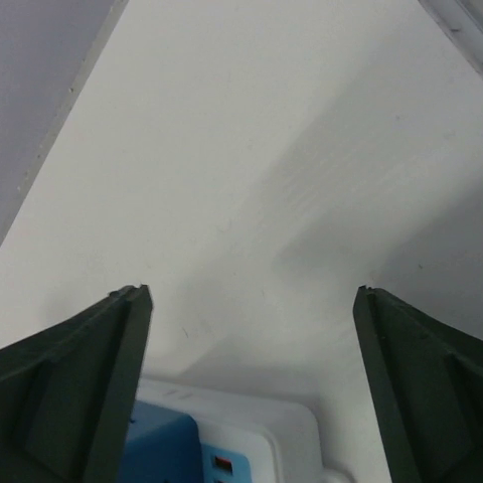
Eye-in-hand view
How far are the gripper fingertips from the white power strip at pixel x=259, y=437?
I'd put it at 0.055 m.
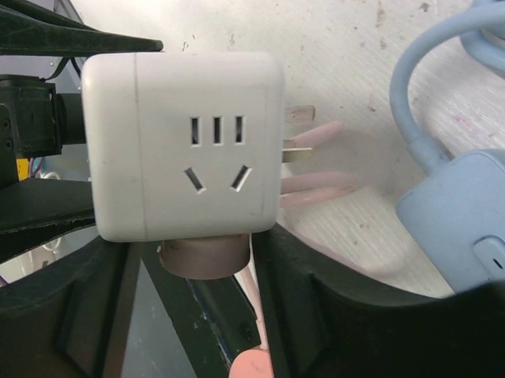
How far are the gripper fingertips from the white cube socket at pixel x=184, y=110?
I'd put it at 0.063 m.
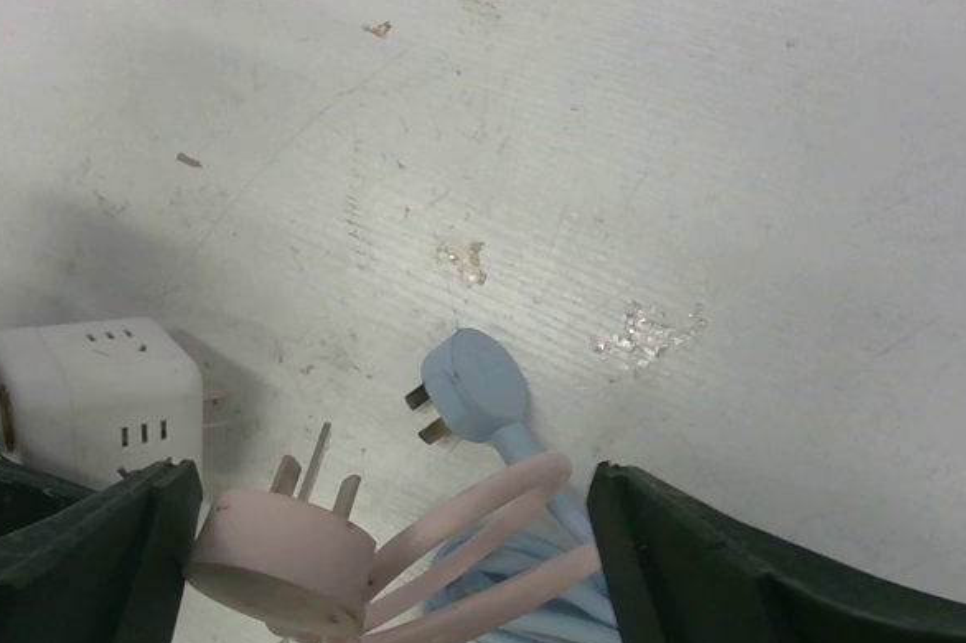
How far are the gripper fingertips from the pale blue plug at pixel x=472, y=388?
I'd put it at 0.108 m.
